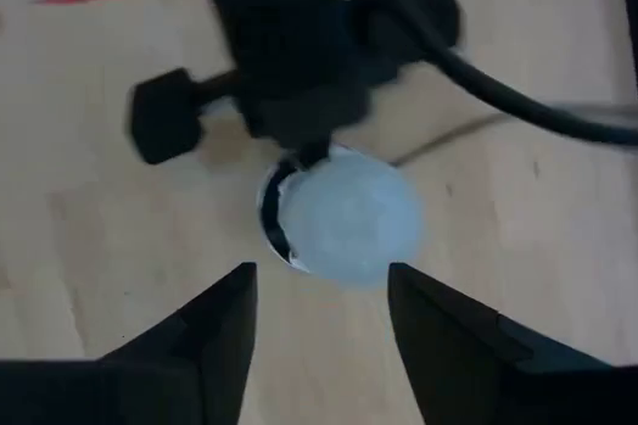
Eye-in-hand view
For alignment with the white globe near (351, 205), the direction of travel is right.
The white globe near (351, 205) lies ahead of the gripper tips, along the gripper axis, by 0.06 m.
